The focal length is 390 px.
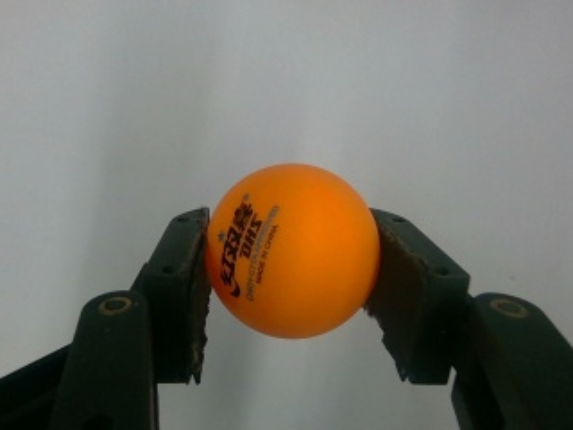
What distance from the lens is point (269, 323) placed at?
0.243 feet

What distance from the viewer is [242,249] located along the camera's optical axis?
0.233 feet

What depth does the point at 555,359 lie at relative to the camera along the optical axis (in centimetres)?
5.8

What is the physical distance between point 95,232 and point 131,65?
0.338ft

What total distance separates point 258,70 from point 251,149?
0.05 m

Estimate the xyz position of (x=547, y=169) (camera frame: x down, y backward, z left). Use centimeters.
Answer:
(-2.3, -20.6, -13.0)

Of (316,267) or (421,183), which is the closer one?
(316,267)

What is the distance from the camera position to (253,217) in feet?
0.24

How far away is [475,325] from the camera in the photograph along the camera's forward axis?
68 mm

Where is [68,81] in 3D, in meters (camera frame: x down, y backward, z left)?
(-0.083, -0.231, 0.136)

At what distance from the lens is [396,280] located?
0.265 ft

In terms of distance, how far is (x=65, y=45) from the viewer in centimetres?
23.3

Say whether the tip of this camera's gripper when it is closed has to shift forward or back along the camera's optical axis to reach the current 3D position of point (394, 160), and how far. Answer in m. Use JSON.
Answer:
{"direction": "forward", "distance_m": 0.098}

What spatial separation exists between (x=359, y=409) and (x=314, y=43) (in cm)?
19.8

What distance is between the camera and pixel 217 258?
7.6 centimetres

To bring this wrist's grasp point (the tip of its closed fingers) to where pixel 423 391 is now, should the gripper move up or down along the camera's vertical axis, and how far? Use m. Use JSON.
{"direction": "down", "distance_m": 0.081}

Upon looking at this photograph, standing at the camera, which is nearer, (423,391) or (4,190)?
(423,391)

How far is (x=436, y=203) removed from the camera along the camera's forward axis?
208mm

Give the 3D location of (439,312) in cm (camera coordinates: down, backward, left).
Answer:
(1.7, -7.1, -2.7)

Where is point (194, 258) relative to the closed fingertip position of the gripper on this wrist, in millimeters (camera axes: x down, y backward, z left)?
(1, 36, 18)

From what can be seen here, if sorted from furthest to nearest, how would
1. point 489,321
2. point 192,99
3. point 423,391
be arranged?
1. point 192,99
2. point 423,391
3. point 489,321

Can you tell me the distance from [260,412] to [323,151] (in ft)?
0.47

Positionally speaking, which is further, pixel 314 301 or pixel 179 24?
pixel 179 24

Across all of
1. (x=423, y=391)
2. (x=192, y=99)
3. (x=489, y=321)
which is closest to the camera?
(x=489, y=321)

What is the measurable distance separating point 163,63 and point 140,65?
1.5 centimetres

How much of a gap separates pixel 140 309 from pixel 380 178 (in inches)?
6.60

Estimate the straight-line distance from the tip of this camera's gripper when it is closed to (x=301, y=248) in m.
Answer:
0.04
